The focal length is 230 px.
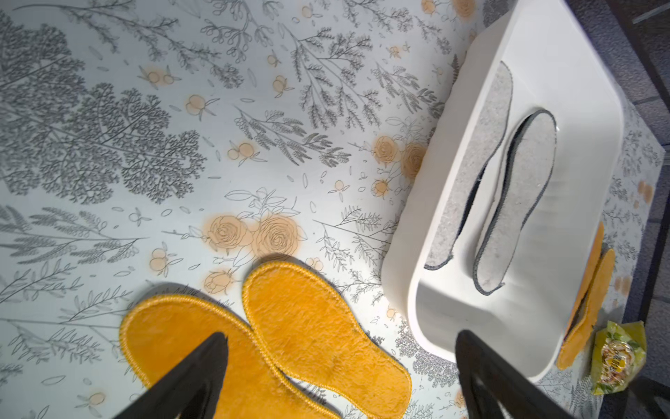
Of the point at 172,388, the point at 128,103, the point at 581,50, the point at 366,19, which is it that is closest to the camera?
the point at 172,388

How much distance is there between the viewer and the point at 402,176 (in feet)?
0.866

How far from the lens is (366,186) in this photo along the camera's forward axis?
24.7 centimetres

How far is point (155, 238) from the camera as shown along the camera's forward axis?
0.179 m

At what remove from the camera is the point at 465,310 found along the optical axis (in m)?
0.311

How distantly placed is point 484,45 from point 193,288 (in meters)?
0.350

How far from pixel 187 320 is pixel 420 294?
237mm

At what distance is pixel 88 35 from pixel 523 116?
45.6 centimetres

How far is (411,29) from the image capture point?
10.09 inches

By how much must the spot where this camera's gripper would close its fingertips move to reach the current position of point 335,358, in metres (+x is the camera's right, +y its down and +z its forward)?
(-0.003, 0.092, 0.143)

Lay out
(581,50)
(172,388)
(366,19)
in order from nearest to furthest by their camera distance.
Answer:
(172,388), (366,19), (581,50)

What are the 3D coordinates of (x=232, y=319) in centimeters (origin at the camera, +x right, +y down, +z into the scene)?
(-9.0, 8.9, 20.2)

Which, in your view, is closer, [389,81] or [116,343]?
[116,343]

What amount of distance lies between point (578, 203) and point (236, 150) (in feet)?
1.387

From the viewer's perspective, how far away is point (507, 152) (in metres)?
0.307

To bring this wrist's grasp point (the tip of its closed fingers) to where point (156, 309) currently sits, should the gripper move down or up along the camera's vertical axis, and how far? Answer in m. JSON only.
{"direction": "down", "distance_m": 0.020}

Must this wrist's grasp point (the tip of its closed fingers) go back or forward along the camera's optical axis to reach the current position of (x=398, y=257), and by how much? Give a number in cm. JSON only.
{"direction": "forward", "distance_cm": 12.8}

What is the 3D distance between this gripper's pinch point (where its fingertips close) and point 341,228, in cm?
14.7

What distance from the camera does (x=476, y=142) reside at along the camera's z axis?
0.270 meters

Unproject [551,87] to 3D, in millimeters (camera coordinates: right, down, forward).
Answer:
(281, -149, 309)

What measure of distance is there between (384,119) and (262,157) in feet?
0.432

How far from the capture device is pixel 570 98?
12.33 inches

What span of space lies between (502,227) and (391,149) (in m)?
0.170

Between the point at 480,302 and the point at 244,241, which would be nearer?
the point at 244,241

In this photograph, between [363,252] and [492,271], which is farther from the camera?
[492,271]

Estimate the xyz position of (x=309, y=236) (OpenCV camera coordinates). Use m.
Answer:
(-0.028, 0.025, 0.227)

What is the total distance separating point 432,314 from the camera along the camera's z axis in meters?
0.288
